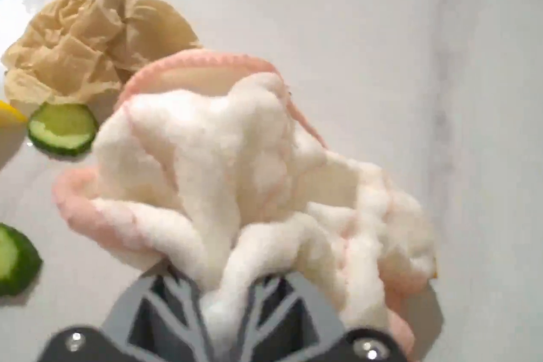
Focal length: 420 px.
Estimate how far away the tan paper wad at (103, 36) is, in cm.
18.6
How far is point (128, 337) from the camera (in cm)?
7.5
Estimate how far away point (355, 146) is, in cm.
20.4
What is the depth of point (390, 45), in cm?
25.2
